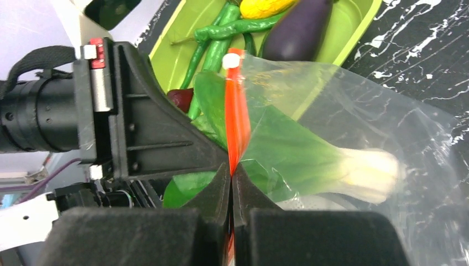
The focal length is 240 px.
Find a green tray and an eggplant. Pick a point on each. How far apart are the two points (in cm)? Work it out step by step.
Green tray: at (354, 12), depth ≈ 34.2 cm
Eggplant: at (293, 40), depth ≈ 31.8 cm
Gap in the image plane ≈ 10.6 cm
Depth gap = 34.2 - 31.8 = 2.4 cm
Distance = √(gap in the image plane² + depth gap²) = √(10.6² + 2.4²) = 10.9 cm
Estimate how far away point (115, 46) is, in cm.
16.5
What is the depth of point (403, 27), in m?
0.320
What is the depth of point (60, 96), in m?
0.169
